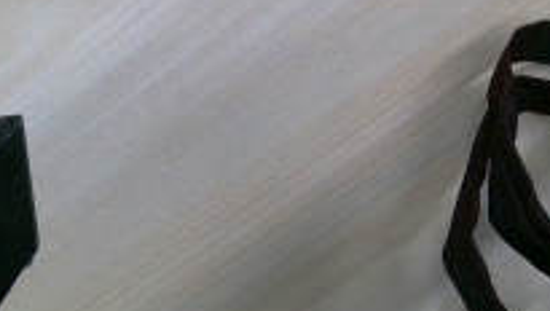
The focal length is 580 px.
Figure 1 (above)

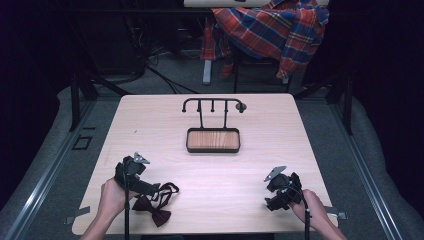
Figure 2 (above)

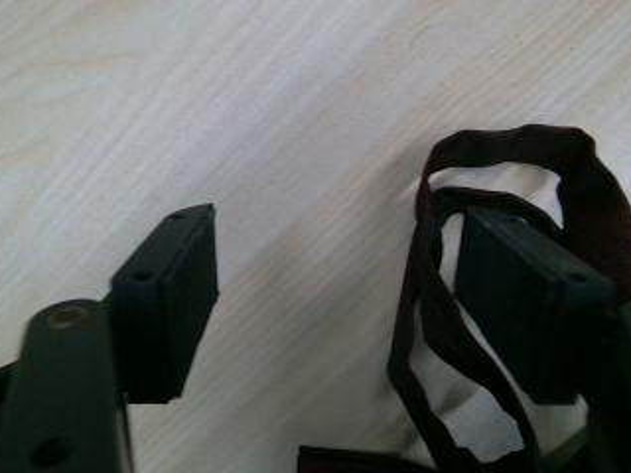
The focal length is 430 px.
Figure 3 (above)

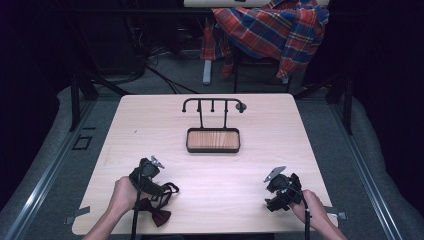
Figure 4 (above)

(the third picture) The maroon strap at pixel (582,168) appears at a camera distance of 11.6 cm.
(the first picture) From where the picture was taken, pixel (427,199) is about 15.3 cm away.
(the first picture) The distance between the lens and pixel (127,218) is 15.6 cm.
